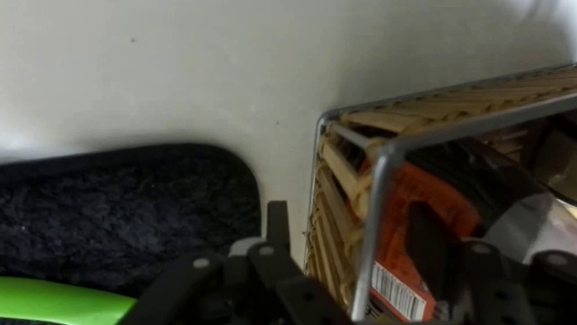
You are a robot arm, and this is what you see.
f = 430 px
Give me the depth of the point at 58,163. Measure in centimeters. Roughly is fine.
16 centimeters
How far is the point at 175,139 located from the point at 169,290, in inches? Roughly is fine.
4 inches
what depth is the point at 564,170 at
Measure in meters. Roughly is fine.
0.26 meters
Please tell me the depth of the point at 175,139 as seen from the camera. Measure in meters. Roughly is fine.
0.18 meters
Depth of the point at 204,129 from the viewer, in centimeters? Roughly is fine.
18 centimeters
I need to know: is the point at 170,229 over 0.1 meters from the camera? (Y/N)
Y
